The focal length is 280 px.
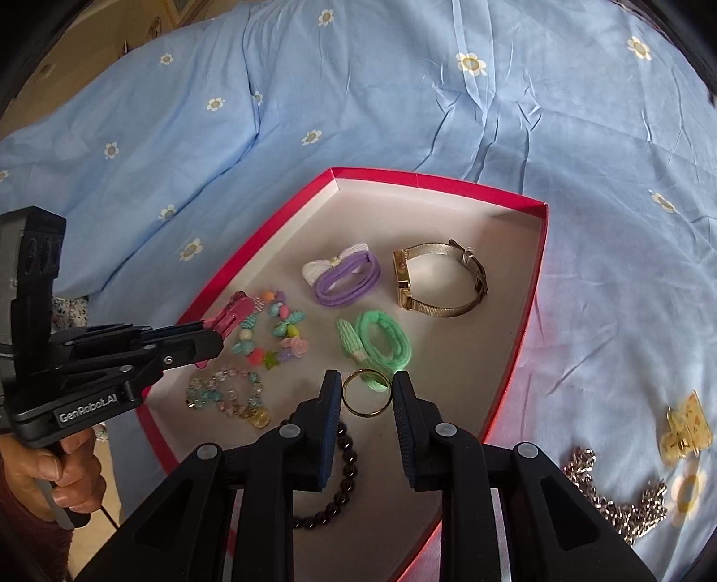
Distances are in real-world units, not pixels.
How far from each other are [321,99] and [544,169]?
1.479 ft

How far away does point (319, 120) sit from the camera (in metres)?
0.460

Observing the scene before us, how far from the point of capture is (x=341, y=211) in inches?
9.89

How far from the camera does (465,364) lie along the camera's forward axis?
14.0 centimetres

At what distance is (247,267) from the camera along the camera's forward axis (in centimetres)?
22.0

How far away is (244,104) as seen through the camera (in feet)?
1.716

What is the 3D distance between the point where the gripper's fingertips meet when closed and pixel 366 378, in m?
0.020

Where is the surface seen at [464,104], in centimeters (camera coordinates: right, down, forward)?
(14.8, -30.1, 30.9)

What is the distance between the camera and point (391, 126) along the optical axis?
1.234ft

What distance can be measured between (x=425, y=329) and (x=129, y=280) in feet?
1.672

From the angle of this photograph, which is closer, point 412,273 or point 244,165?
point 412,273

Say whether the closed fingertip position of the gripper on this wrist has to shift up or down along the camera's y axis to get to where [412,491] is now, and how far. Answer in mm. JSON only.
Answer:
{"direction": "down", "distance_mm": 51}

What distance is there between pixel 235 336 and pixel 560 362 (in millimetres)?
219

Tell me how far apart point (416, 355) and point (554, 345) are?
0.085 metres

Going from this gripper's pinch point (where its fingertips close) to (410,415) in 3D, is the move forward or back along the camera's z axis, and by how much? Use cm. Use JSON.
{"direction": "back", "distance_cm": 4.1}

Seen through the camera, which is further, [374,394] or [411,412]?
[374,394]

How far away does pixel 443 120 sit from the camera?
33.1cm

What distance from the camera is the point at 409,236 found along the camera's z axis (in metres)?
0.210

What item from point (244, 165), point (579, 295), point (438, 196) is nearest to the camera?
point (579, 295)

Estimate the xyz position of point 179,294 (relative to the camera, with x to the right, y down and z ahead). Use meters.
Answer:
(-0.232, -0.016, 0.291)

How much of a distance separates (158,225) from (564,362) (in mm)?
686

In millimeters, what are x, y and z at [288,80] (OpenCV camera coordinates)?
(-174, -522, 459)

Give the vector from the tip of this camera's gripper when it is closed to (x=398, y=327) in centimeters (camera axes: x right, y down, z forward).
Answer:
(1.9, -2.4, 3.2)

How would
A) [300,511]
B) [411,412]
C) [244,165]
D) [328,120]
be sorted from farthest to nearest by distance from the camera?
[244,165], [328,120], [300,511], [411,412]

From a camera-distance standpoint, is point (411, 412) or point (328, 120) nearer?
point (411, 412)

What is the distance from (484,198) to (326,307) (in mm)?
152

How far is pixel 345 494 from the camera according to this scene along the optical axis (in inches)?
4.40
